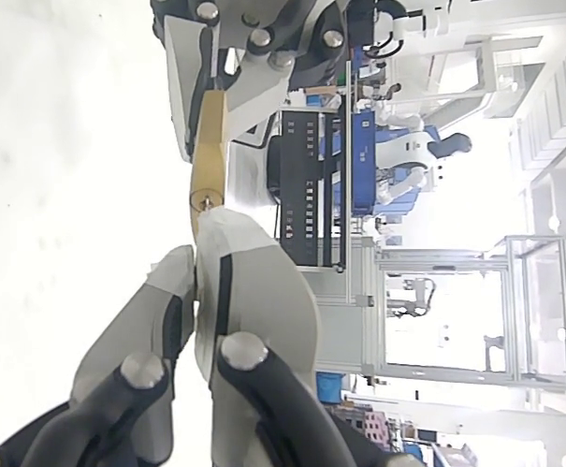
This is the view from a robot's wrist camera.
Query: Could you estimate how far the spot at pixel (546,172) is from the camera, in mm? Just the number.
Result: 6673
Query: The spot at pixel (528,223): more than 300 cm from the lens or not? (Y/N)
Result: Y
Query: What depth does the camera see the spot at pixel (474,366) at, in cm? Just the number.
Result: 309.1
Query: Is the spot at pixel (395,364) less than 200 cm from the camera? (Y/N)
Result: N
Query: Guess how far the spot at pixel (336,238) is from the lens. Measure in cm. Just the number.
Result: 309.5
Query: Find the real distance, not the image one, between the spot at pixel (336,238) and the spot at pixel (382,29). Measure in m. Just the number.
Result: 2.450
